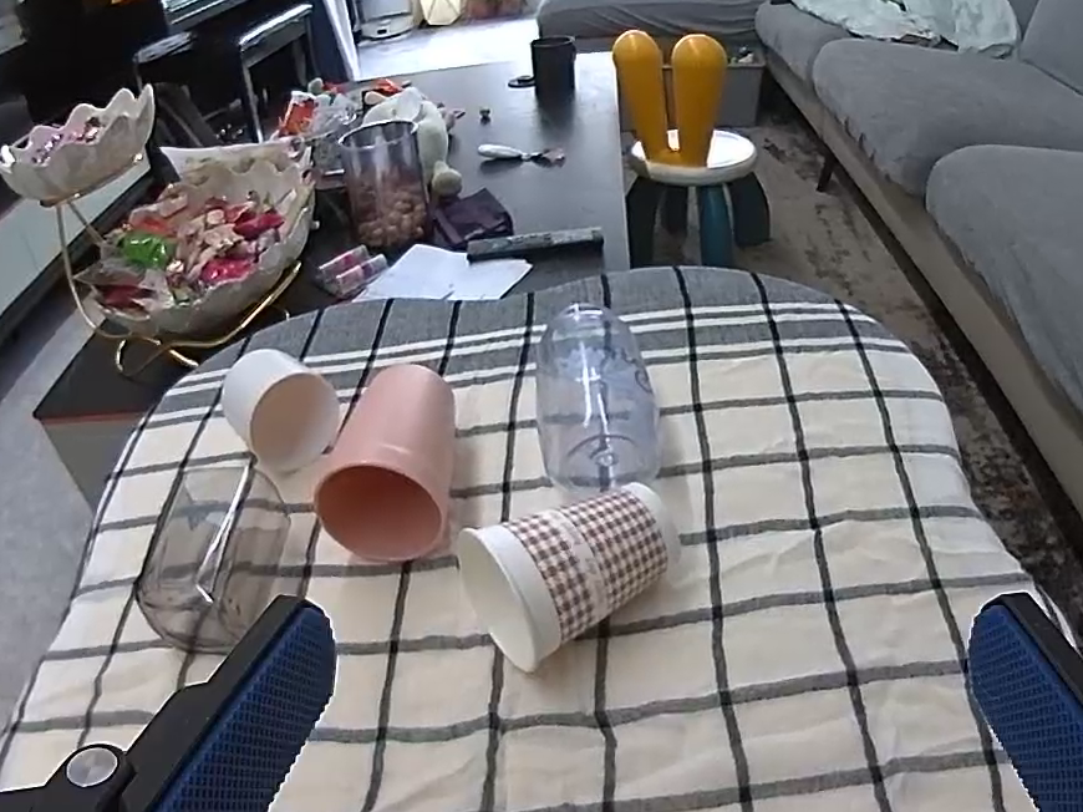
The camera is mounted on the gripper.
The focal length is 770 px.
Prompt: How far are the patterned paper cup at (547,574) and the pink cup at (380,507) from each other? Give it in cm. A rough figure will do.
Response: About 14cm

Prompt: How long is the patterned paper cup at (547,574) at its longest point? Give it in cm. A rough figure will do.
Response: About 11cm

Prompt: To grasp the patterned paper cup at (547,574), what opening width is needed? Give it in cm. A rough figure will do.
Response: About 6cm

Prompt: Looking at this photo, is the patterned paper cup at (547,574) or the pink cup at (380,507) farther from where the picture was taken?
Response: The pink cup

